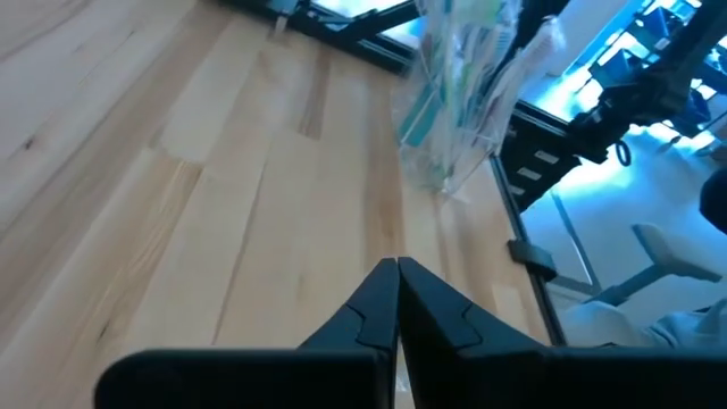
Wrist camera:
The range from the camera to the spot at pixel (99, 27) is 0.339 metres.
The range from the camera to the spot at pixel (295, 320) is 0.240 metres.
The range from the camera to the spot at pixel (498, 294) is 0.335 metres.
The range from the camera to the spot at pixel (211, 126) is 0.318 metres.
The range from the camera to the spot at pixel (566, 88) is 3.738 metres.
